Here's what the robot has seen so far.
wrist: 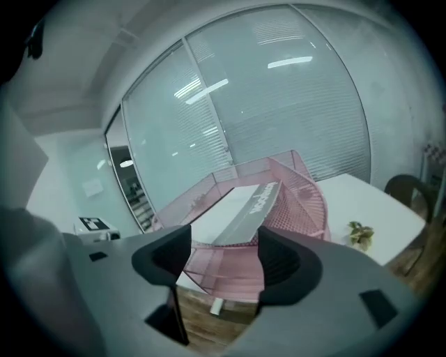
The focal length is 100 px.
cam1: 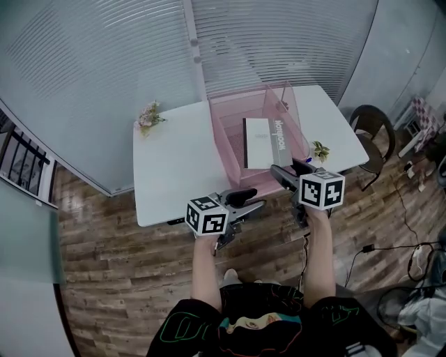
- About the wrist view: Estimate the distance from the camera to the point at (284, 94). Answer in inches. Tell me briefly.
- Looks like 19.9 inches.
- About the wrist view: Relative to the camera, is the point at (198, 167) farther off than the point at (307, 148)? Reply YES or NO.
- YES
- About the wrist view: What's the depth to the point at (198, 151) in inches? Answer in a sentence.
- That's 31.0 inches.
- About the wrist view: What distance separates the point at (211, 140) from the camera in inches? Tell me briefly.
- Around 28.9 inches.
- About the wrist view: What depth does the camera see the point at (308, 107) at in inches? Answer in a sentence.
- It's 18.9 inches away.
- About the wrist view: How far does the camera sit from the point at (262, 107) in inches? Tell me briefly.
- Around 22.5 inches.
